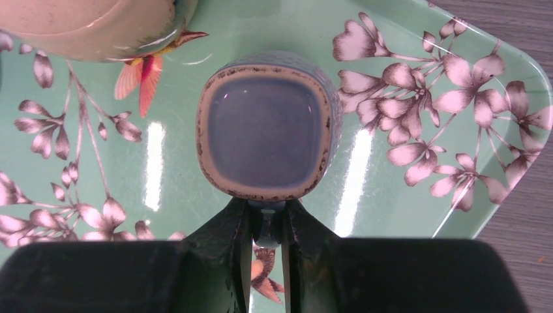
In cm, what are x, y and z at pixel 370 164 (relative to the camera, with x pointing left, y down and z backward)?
(-6.5, 0.3, -18.7)

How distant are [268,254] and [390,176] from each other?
0.338 ft

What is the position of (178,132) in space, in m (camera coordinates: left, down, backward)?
(0.063, -0.018, -0.187)

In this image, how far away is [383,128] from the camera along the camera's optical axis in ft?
0.591

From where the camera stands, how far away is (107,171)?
19.7cm

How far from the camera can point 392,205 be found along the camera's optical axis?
193mm

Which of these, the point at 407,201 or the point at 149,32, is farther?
the point at 407,201

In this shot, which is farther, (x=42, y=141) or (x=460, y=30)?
(x=42, y=141)

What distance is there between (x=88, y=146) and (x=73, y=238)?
7.7 cm

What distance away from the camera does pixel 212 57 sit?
174 mm

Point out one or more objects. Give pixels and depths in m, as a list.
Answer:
- blue-grey mug (269,124): 0.085 m
- green flowered tray (404,195): 0.191 m

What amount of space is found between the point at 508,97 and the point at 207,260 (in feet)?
0.676

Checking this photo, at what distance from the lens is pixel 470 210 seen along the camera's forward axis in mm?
184

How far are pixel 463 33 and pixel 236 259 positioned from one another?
16.7 centimetres

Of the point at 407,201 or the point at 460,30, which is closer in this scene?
the point at 460,30

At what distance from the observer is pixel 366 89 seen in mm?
175

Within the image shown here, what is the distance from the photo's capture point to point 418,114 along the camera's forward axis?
6.96 inches

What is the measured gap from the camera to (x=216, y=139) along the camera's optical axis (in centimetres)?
8.7
